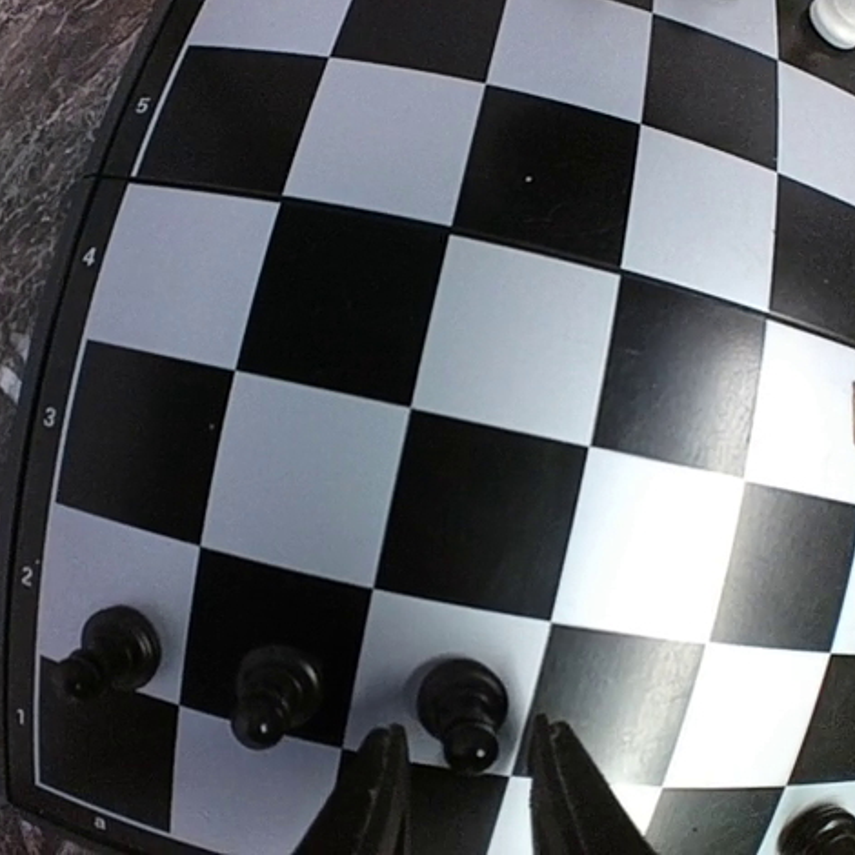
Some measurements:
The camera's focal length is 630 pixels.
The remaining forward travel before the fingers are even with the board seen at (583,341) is 4.2 centimetres.
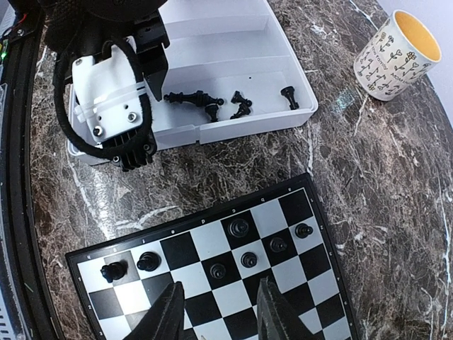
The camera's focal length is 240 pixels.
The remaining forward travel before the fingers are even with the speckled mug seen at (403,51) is 18.9 centimetres.
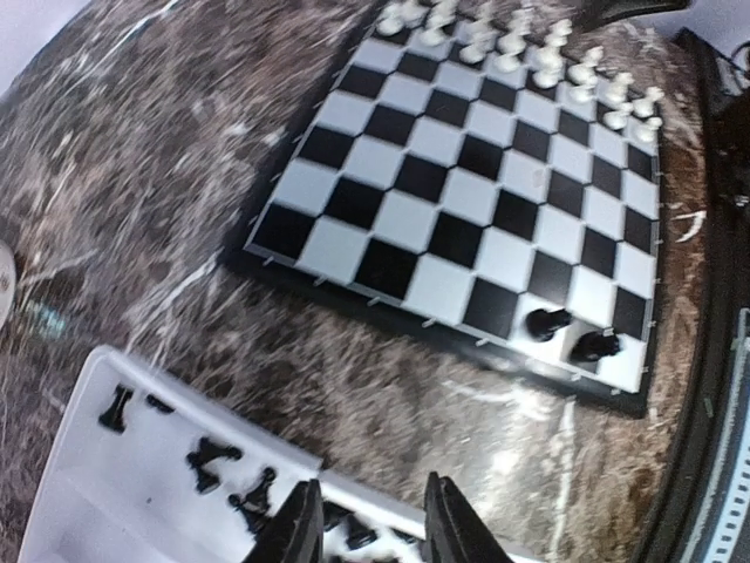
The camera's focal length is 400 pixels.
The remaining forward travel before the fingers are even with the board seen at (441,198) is 17.4 centimetres.
